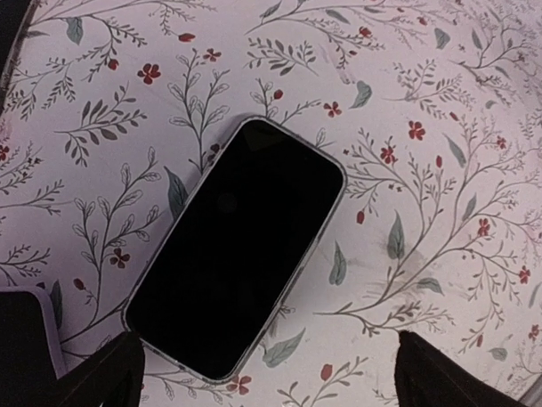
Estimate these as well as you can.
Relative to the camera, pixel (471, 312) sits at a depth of 18.8cm.
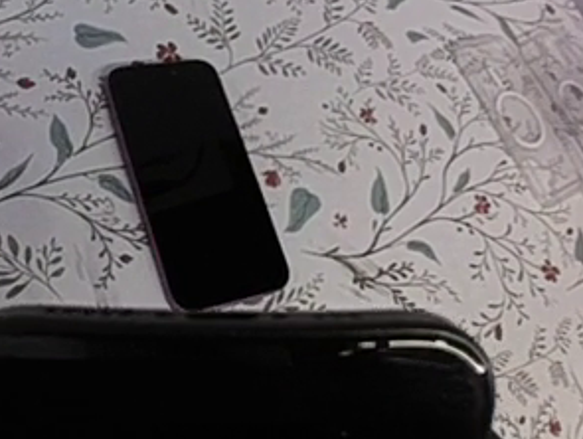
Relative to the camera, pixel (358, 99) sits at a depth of 45.6cm.
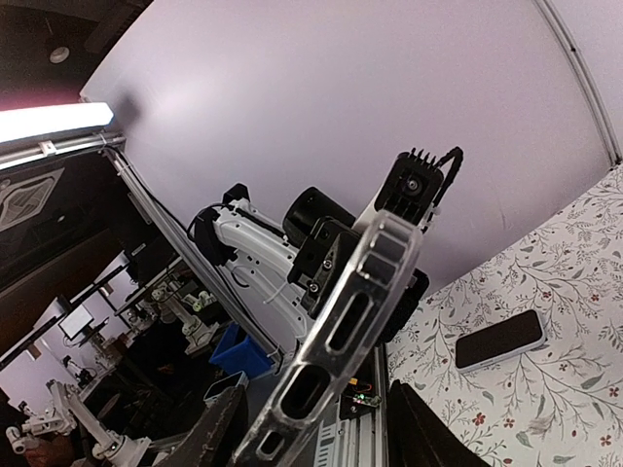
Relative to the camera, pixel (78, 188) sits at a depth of 386.4cm.
